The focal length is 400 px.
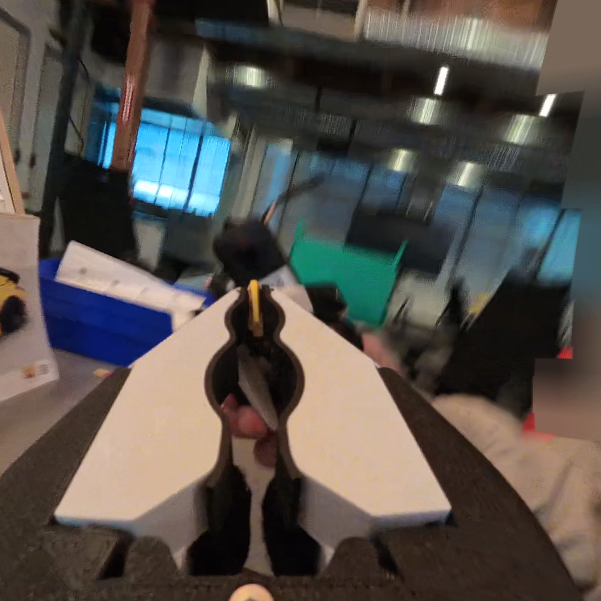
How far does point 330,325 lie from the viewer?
0.795ft

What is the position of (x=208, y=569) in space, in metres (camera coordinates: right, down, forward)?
(-0.059, 0.173, 0.237)

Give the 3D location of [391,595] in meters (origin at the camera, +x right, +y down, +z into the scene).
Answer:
(0.011, 0.038, 0.050)

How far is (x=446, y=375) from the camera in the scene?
1154mm

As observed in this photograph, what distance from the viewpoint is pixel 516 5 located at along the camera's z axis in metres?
3.816

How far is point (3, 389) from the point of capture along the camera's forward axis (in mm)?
384

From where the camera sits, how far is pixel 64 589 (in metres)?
0.049

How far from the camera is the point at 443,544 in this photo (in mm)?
61

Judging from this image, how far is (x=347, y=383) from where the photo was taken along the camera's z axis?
0.298 ft

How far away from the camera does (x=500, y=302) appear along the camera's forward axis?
4.848ft

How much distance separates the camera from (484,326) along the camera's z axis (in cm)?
146.5
